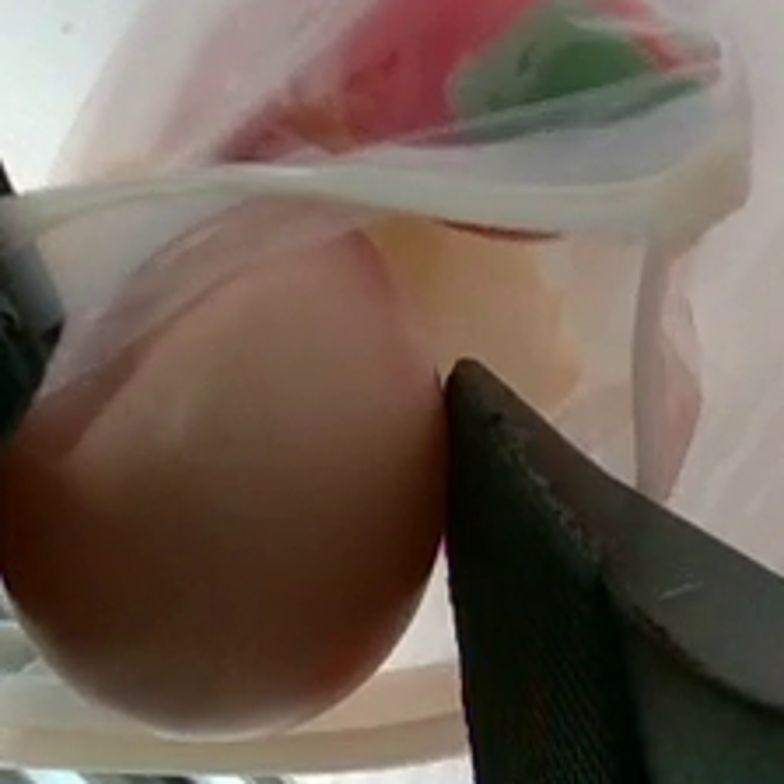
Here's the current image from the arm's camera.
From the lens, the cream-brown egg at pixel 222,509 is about 5.3 inches away.
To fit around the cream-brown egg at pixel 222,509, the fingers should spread 2.0 inches.
